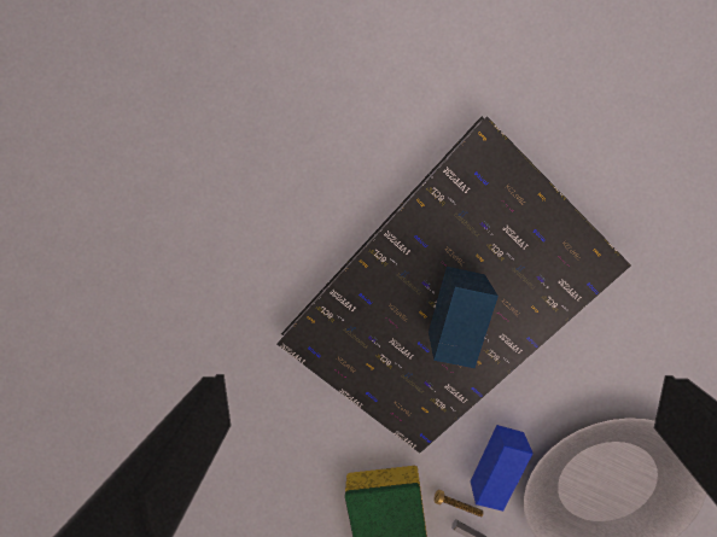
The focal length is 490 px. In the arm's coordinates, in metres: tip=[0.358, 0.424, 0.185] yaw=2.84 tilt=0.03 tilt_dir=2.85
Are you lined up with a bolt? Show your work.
Bolt: pixel (456, 503)
Going straight down, the gripper lands at: (402, 211)
Gap right in the picture: about 0.046 m
Gap up in the picture: about -0.246 m
Picture right, in the arm's axes = (cos(yaw), sin(yaw)) = (cos(2.84), sin(2.84)) = (-0.955, 0.297)
Picture up, in the arm's axes = (-sin(yaw), cos(yaw)) = (-0.297, -0.955)
Move = gap right * picture right + gap up * picture up = 0.046 * (-0.955, 0.297) + (-0.246) * (-0.297, -0.955) = (0.029, 0.249) m
Target = tip + move = (0.358, 0.424) + (0.029, 0.249) = (0.387, 0.673) m
Distance to move = sqrt(0.029^2 + 0.249^2) = 0.251 m
Lined up (within 0.02 m)? 0.251 >= 0.02, so no
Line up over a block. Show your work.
Block: pixel (461, 317)
Going straight down, the gripper lands at: (402, 211)
Gap right in the picture: about 0.034 m
Gap up in the picture: about -0.056 m
Picture right, in the arm's axes = (cos(yaw), sin(yaw)) = (cos(2.84), sin(2.84)) = (-0.955, 0.297)
Picture up, in the arm's axes = (-sin(yaw), cos(yaw)) = (-0.297, -0.955)
Move = gap right * picture right + gap up * picture up = 0.034 * (-0.955, 0.297) + (-0.056) * (-0.297, -0.955) = (-0.016, 0.064) m
Target = tip + move = (0.358, 0.424) + (-0.016, 0.064) = (0.342, 0.488) m
Distance to move = sqrt((-0.016)^2 + 0.064^2) = 0.066 m
Lined up already (within 0.02 m)? 0.066 >= 0.02, so no
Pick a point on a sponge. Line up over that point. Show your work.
Sponge: pixel (388, 521)
Going straight down, the gripper lands at: (402, 211)
Gap right in the picture: about -0.010 m
Gap up in the picture: about -0.246 m
Picture right, in the arm's axes = (cos(yaw), sin(yaw)) = (cos(2.84), sin(2.84)) = (-0.955, 0.297)
Picture up, in the arm's axes = (-sin(yaw), cos(yaw)) = (-0.297, -0.955)
Move = gap right * picture right + gap up * picture up = -0.010 * (-0.955, 0.297) + (-0.246) * (-0.297, -0.955) = (0.083, 0.232) m
Target = tip + move = (0.358, 0.424) + (0.083, 0.232) = (0.441, 0.656) m
Distance to move = sqrt(0.083^2 + 0.232^2) = 0.246 m
Lined up already (within 0.02 m)? 0.246 >= 0.02, so no
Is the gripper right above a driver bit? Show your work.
Driver bit: pixel (470, 532)
Going straight down, the gripper lands at: (402, 211)
Gap right in the picture: about 0.060 m
Gap up in the picture: about -0.279 m
Picture right, in the arm's axes = (cos(yaw), sin(yaw)) = (cos(2.84), sin(2.84)) = (-0.955, 0.297)
Picture up, in the arm's axes = (-sin(yaw), cos(yaw)) = (-0.297, -0.955)
Move = gap right * picture right + gap up * picture up = 0.060 * (-0.955, 0.297) + (-0.279) * (-0.297, -0.955) = (0.026, 0.284) m
Target = tip + move = (0.358, 0.424) + (0.026, 0.284) = (0.384, 0.708) m
Distance to move = sqrt(0.026^2 + 0.284^2) = 0.285 m
Lined up (within 0.02 m)? 0.285 >= 0.02, so no
